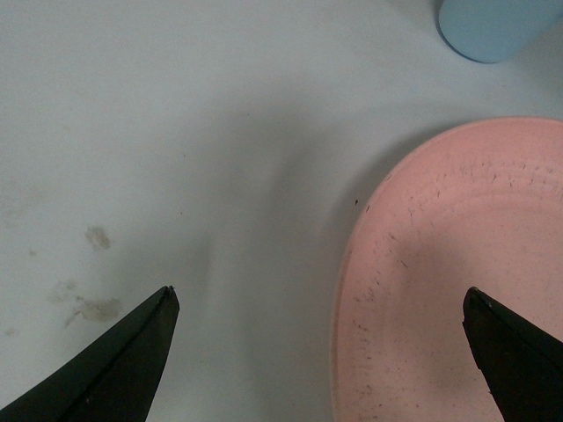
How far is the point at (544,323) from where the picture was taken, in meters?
0.170 meters
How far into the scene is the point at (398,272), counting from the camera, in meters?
0.160 meters
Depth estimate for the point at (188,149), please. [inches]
6.9 inches
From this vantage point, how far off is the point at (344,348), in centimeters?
13.6 centimeters
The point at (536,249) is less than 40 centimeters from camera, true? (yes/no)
Yes
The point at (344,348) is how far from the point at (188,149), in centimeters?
11.7 centimeters
